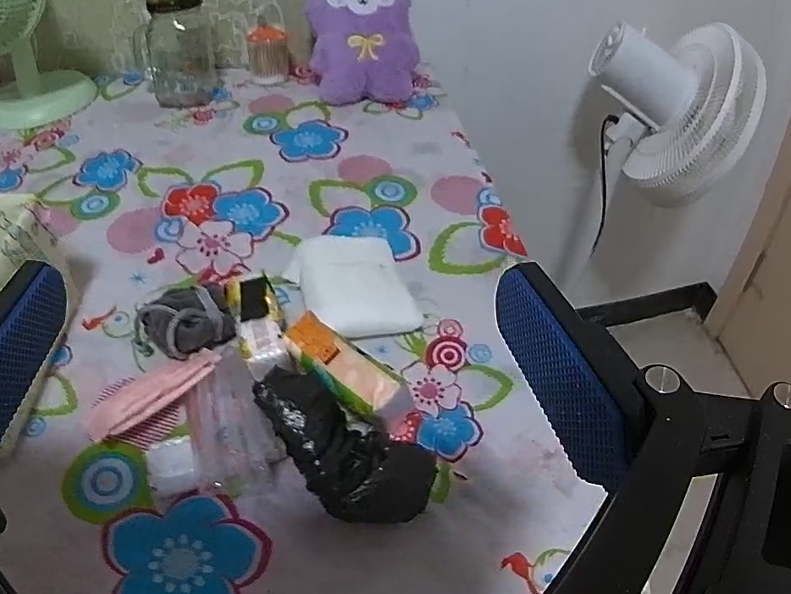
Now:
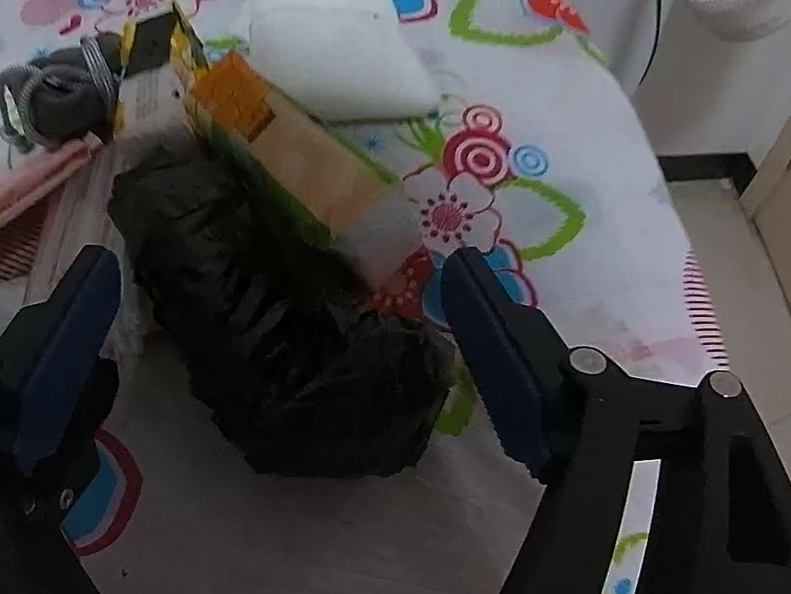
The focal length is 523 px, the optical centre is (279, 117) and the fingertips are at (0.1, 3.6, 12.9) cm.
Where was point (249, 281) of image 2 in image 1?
[335, 432]
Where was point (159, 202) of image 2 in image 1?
[287, 399]
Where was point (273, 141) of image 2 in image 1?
[340, 365]
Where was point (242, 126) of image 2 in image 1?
[321, 356]
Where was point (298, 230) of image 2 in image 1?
[355, 406]
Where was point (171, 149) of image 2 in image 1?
[282, 367]
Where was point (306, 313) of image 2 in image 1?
[364, 444]
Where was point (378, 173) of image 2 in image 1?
[387, 369]
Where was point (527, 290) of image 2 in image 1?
[477, 428]
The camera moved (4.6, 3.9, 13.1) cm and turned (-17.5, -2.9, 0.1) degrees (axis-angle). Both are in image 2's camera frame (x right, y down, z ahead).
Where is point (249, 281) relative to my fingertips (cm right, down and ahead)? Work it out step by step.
In image 1: (335, 432)
Lens distortion: too large to triangulate
Estimated depth ≈ 12.0 cm
Right of the camera = (x − centre x) × depth ÷ focal length = (249 − 279) × 12.0 ÷ 523 = -0.7 cm
Down from the camera = (y − centre y) × depth ÷ focal length = (281 − 117) × 12.0 ÷ 523 = 3.8 cm
Offset = (right, down, depth) − fingertips = (-0.7, 3.8, 12.0) − (0.1, 3.6, 12.9) = (-0.8, 0.2, -0.9) cm
Would the fingertips close on that exact spot? yes
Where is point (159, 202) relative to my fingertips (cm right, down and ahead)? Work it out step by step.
In image 1: (287, 399)
Lens distortion: large, but it has little effect on this depth
Without the rotation = (287, 399) rotated by (17.5, 2.9, -0.1) degrees = (312, 217)
Parallax in x = 312 − 159 = 153 px
Pixels from centre = 312 − 279 = 33 px
Depth = (focal length × move right − pixels from centre × move ahead) ÷ parallax = (523 × 4.6 − 33 × 13.1) ÷ 153 = (2405.8 − 432.3) ÷ 153 = 1973.5 ÷ 153 = 12.9 cm
Right of the camera = (x − centre x) × depth ÷ focal length = (159 − 279) × 12.9 ÷ 523 = -3.0 cm
Down from the camera = (y − centre y) × depth ÷ focal length = (202 − 117) × 12.9 ÷ 523 = 2.1 cm
Offset = (right, down, depth) − fingertips = (-3.0, 2.1, 12.9) − (0.1, 3.6, 12.9) = (-3.1, -1.5, 0.0) cm
Would the fingertips close on that exact spot? maybe
